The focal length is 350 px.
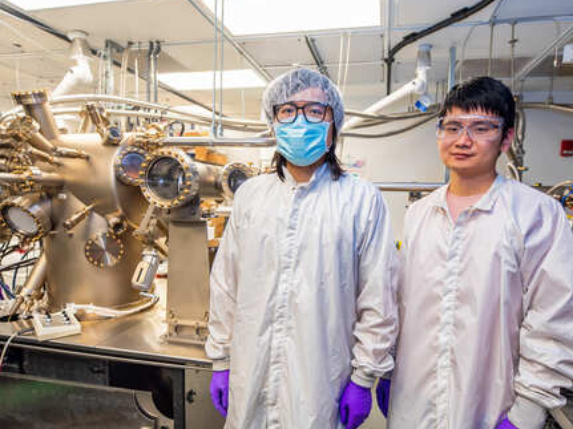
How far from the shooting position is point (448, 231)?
3.22ft

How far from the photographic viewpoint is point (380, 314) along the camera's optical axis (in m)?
0.91

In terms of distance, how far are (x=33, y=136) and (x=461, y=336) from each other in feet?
5.92

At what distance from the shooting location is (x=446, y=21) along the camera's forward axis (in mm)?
2133

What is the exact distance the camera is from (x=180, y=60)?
3030mm

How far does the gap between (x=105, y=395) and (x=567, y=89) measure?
4.98m

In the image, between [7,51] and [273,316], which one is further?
[7,51]

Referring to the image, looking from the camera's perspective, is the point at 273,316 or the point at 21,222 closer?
the point at 273,316

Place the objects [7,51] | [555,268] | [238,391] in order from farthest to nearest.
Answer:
[7,51], [238,391], [555,268]

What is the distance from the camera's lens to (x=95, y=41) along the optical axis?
8.75ft

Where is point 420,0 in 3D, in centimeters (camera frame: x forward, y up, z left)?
(200, 122, -78)

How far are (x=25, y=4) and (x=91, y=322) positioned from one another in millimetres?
1927

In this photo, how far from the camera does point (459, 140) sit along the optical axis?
0.97m

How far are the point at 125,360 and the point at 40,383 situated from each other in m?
0.34

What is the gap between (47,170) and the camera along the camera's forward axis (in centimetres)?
162

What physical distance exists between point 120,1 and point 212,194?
144 centimetres

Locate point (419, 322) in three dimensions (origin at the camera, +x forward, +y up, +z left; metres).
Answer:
(0.96, -0.31, -0.39)

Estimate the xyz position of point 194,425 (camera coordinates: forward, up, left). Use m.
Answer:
(1.23, -0.76, 0.32)

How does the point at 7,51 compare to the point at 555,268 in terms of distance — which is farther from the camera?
the point at 7,51

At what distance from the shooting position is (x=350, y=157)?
4.33 m

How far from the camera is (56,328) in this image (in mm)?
1359

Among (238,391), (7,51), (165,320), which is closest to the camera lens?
(238,391)

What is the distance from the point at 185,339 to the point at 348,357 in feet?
2.24
